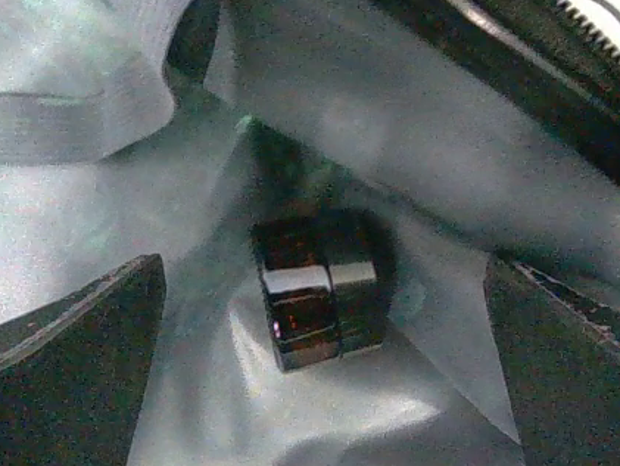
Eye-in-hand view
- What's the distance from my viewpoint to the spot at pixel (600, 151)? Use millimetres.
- about 103 mm
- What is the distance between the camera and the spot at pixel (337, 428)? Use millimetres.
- about 190 mm
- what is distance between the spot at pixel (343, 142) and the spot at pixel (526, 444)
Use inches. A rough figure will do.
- about 3 in
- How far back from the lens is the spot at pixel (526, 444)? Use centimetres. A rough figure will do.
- about 12 cm
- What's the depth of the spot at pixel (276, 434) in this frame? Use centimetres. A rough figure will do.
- about 19 cm
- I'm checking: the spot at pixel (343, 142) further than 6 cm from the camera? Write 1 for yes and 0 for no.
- 1
